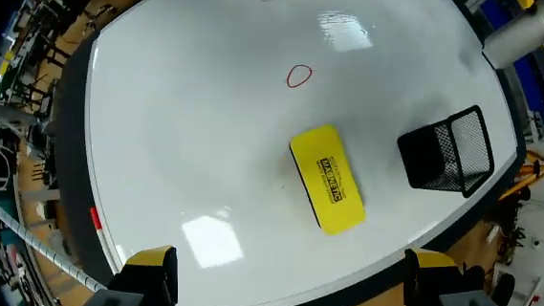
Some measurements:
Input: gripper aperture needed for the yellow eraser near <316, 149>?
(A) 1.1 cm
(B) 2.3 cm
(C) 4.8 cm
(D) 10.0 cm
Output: C
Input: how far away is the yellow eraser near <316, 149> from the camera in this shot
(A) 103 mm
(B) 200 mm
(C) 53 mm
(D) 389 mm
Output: B
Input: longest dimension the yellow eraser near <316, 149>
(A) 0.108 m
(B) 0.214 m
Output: A
